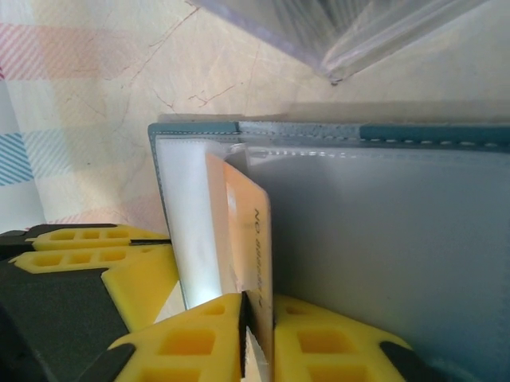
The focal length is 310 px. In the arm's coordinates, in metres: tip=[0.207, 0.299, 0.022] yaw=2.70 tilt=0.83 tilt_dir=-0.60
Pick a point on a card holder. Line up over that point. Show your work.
Card holder: at (382, 239)
Spot straight below the gripper: (256, 310)
Offset right in the image ≈ 0.028 m
Offset up in the image ≈ 0.029 m
Image right, in the arm's axes = (cos(yaw), sin(yaw)) = (cos(2.70), sin(2.70)) = (-0.904, 0.427)
Image up, in the arm's axes = (-sin(yaw), cos(yaw)) = (-0.427, -0.904)
Move = offset right * image right + offset up * image up = 0.028 * (-0.904, 0.427) + 0.029 * (-0.427, -0.904) = (-0.038, -0.014) m
Goal = tip + move = (0.207, 0.299) + (-0.038, -0.014) = (0.169, 0.285) m
Length of the move = sqrt((-0.038)^2 + (-0.014)^2) = 0.040 m
Lined up to begin with (within 0.02 m)? 0.040 >= 0.02, so no
